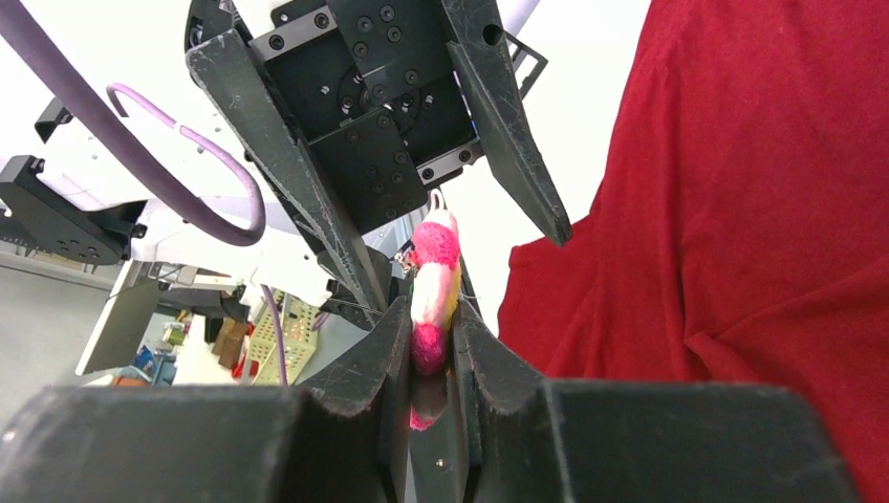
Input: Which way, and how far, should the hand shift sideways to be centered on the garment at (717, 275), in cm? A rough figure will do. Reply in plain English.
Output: From here, 18 centimeters to the right.
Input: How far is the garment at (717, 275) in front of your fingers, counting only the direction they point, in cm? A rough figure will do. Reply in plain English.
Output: About 9 centimeters along the axis.
